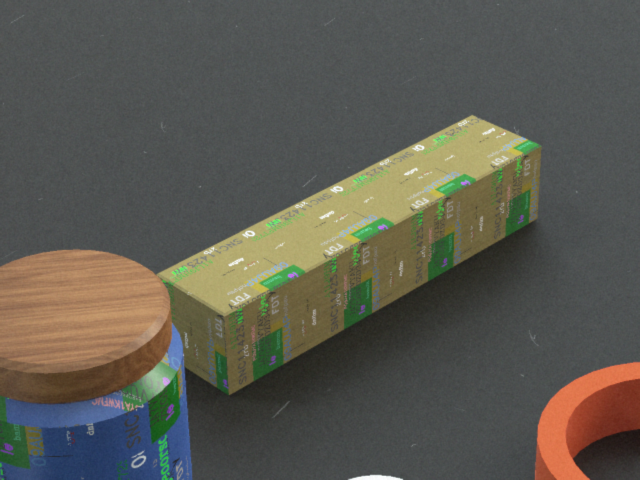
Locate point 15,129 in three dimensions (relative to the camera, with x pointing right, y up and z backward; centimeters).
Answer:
(-15.2, 5.5, -87.5)

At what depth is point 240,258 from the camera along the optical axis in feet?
2.292

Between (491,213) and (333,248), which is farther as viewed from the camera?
(491,213)

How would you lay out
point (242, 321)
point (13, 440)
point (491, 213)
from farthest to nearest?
1. point (491, 213)
2. point (242, 321)
3. point (13, 440)

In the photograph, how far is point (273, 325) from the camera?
0.689 m

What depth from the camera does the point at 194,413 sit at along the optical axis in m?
0.678

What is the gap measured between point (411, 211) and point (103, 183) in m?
0.174

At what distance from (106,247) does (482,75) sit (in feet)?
0.795

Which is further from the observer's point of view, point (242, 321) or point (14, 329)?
point (242, 321)

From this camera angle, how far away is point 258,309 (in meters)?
0.679

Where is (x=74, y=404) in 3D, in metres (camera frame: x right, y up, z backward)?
(-0.073, -0.049, -0.526)

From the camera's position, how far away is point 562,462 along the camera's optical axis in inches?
24.07

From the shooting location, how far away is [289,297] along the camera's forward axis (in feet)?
2.261

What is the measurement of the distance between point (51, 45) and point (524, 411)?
0.399m

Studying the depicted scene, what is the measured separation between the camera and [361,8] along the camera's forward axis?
38.97 inches

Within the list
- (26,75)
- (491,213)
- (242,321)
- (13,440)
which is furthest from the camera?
(26,75)

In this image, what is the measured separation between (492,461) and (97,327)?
18.5 centimetres

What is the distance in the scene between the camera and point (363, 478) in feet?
1.420

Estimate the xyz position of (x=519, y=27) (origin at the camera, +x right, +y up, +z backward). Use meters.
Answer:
(0.110, 0.117, -0.965)

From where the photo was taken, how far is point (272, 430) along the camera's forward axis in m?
0.668

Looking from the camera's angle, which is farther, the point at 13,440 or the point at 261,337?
the point at 261,337

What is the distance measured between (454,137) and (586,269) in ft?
0.273
